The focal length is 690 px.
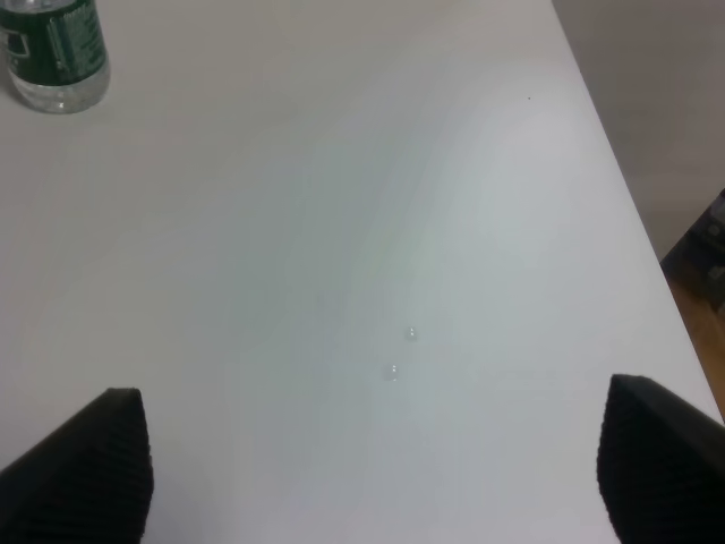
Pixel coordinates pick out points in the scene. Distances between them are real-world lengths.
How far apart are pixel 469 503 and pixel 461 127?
0.265 metres

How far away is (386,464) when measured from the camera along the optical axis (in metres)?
0.328

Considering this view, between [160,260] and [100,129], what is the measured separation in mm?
112

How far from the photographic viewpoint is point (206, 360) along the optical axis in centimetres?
34.7

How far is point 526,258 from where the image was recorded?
419 mm

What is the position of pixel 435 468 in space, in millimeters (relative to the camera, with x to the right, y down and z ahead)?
(34, 93, 330)

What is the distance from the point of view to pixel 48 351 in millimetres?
338

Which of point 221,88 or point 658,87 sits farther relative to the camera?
point 658,87

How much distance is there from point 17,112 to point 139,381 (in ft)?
0.687

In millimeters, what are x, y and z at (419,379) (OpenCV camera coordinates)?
(29, 55, 358)

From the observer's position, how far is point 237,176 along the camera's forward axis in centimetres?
42.6

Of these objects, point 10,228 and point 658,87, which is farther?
point 658,87

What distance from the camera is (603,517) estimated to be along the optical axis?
1.074 ft

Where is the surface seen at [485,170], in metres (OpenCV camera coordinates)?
(0.081, -0.068, 0.461)

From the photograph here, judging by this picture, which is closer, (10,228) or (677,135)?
(10,228)

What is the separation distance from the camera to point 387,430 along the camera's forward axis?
0.339 m

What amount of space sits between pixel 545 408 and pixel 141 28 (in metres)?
0.379

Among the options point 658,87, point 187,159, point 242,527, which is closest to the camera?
point 242,527

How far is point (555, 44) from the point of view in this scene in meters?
0.561

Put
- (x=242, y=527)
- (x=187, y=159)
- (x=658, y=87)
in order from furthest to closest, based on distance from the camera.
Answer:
(x=658, y=87) > (x=187, y=159) > (x=242, y=527)

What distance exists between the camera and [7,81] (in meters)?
0.448

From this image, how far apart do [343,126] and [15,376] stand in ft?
0.830

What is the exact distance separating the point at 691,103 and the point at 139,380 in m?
0.797
